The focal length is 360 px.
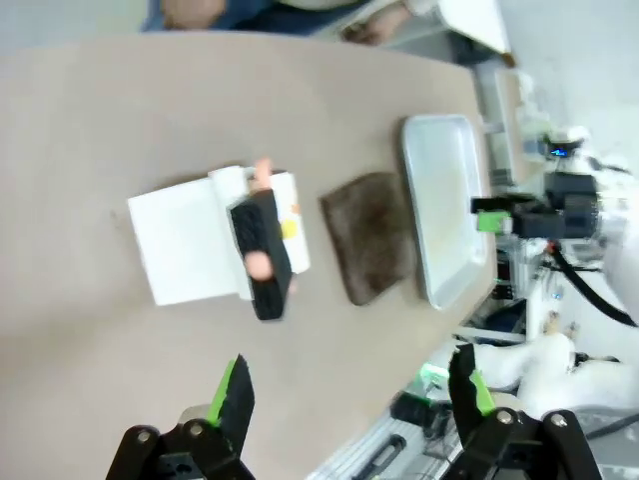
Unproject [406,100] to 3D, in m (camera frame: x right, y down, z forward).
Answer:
(0.157, -0.261, 0.609)

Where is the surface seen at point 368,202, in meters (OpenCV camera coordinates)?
(0.070, -0.061, 0.516)

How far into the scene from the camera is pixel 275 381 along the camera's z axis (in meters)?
0.42

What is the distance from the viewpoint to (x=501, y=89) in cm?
160.4

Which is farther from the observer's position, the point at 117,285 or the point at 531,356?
the point at 531,356

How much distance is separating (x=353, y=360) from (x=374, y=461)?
480 millimetres

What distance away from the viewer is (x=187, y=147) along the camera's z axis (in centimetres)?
33.6

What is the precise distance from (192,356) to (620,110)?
11.738 ft

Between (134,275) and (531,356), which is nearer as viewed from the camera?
(134,275)

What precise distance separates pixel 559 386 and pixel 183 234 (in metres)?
0.82

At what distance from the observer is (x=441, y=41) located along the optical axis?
2812mm

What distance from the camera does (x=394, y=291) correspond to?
0.59m

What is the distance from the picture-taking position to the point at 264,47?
39.3 cm

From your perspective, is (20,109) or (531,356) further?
(531,356)

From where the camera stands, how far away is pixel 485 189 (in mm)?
874

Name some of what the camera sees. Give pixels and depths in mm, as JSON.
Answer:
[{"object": "cloth", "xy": [369, 235], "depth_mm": 517}, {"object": "table", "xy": [100, 341], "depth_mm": 277}]

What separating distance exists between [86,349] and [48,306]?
0.05 meters

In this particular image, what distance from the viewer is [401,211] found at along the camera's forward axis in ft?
1.87
